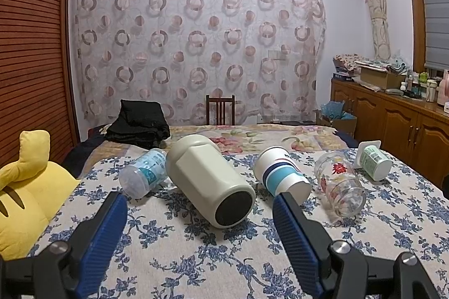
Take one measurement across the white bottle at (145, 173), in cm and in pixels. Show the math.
Physical size ≈ 5.0 cm
Endpoints: (136, 159), (154, 187)
Size in the image = sqrt((154 - 136)^2 + (187 - 159)^2) = 33 px
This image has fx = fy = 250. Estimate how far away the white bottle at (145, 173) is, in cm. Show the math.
Depth = focal length * physical size / size in the image = 250 * 5.0 / 33 = 37.9 cm
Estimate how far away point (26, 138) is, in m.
0.539
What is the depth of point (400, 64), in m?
1.443
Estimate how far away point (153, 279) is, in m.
0.226
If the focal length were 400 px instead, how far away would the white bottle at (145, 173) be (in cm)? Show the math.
Depth = focal length * physical size / size in the image = 400 * 5.0 / 33 = 60.6 cm
